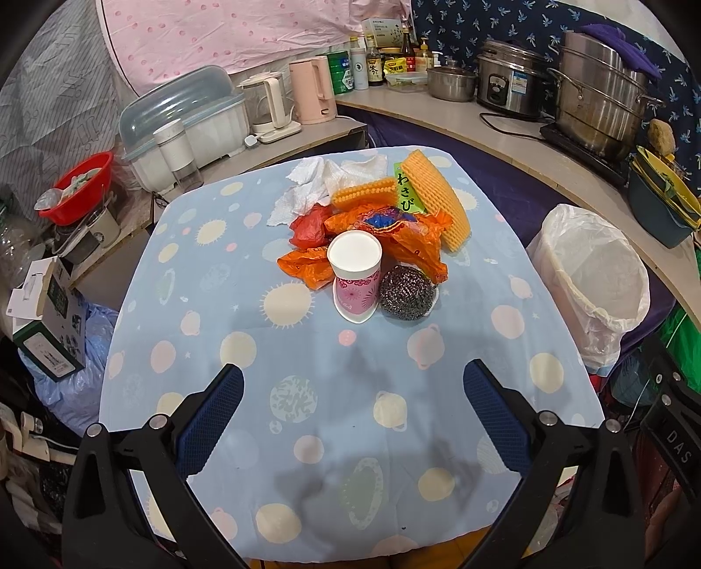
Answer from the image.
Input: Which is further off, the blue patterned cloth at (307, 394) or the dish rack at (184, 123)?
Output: the dish rack
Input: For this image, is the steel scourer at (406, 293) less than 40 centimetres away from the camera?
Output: yes
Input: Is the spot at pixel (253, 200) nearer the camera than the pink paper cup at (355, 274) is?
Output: no
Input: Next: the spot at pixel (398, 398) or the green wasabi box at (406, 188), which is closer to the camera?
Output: the spot at pixel (398, 398)
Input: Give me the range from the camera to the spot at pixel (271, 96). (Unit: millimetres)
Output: 623 millimetres
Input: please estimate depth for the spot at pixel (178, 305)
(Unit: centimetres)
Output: 33.7 centimetres
